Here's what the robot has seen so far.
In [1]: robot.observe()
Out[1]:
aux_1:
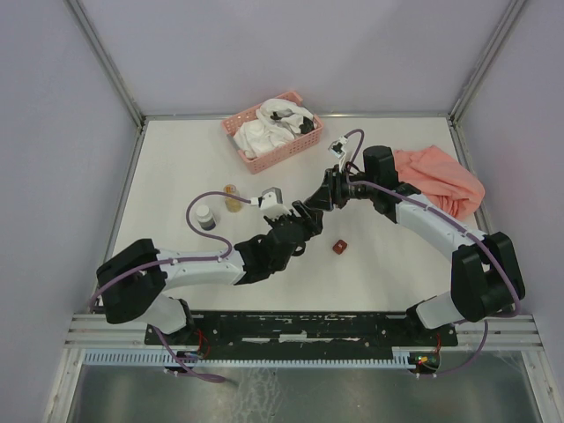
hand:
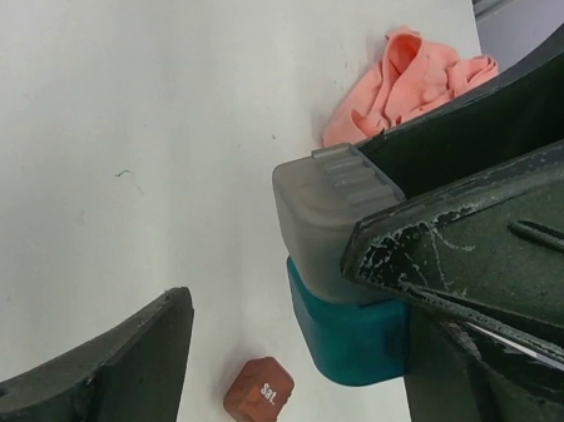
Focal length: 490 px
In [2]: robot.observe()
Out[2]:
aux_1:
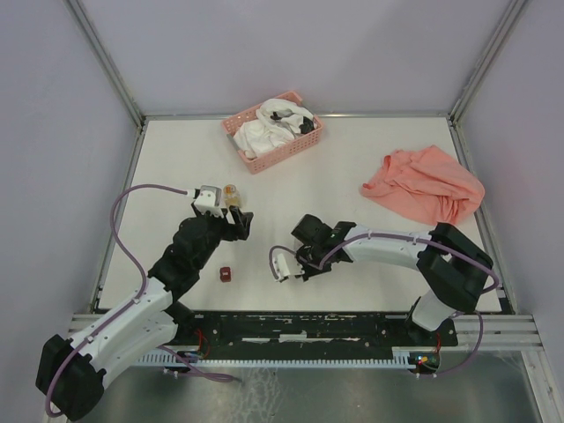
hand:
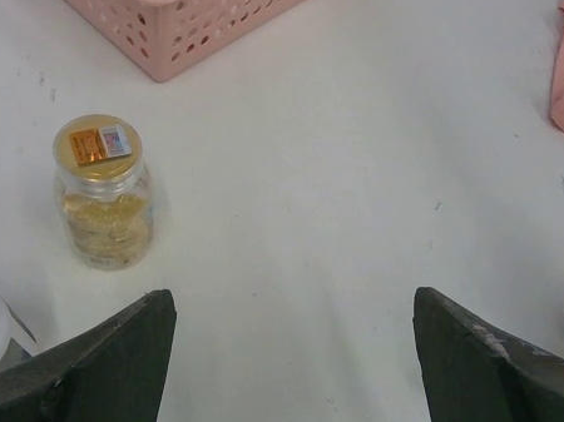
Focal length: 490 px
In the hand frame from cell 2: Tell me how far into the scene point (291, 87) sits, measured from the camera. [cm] 40.9 cm
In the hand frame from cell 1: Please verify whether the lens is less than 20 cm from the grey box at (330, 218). Yes
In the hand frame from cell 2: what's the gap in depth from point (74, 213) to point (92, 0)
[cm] 11.4 cm
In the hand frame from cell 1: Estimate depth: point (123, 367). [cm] 8.8 cm
